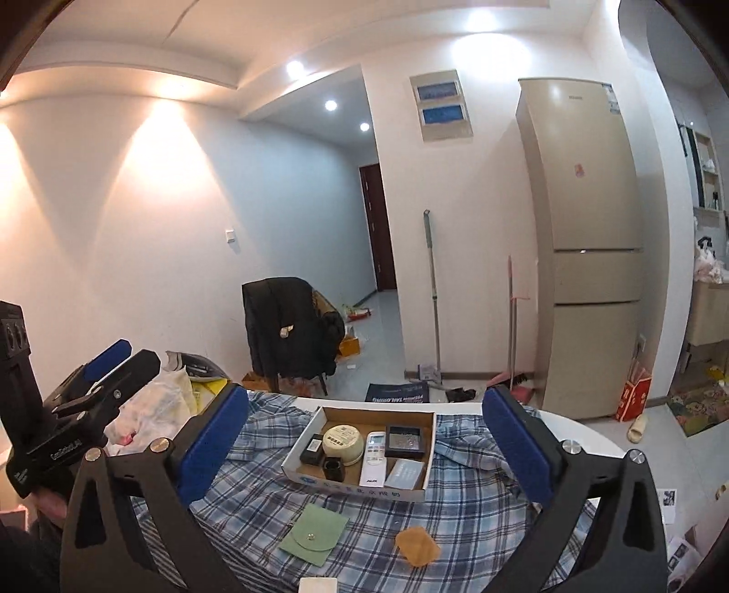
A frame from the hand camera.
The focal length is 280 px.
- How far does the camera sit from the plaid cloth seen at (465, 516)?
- 29.2 cm
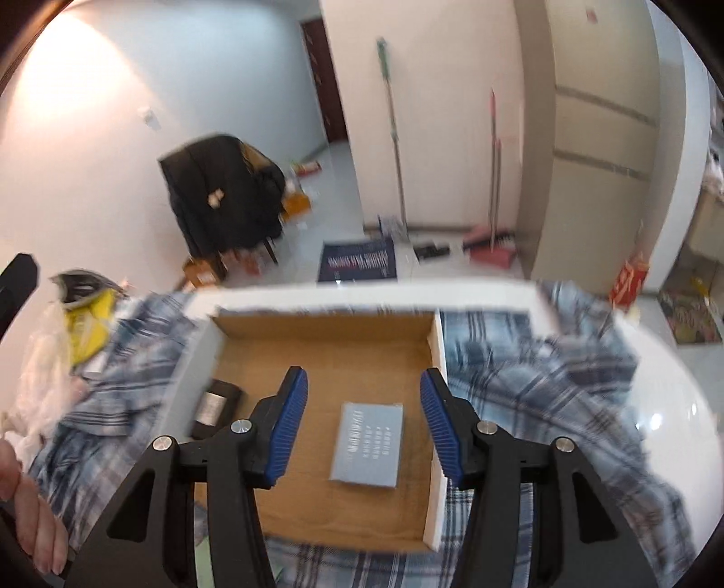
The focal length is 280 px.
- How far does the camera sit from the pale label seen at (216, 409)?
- 21.6 cm
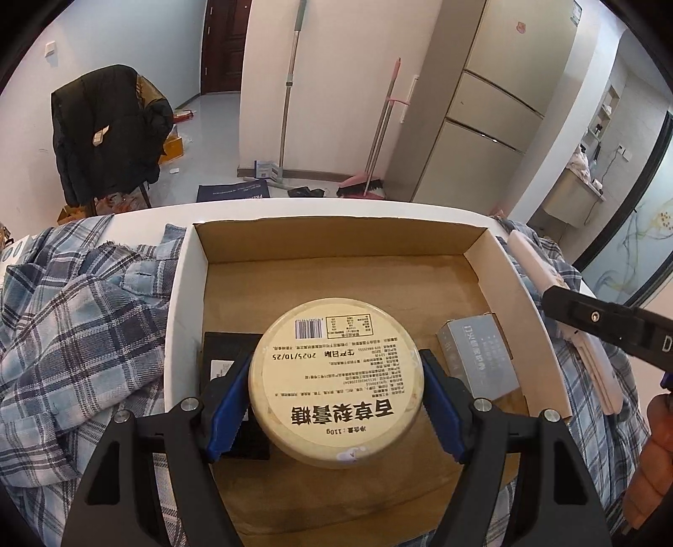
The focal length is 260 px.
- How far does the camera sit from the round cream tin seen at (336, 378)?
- 8.6 cm
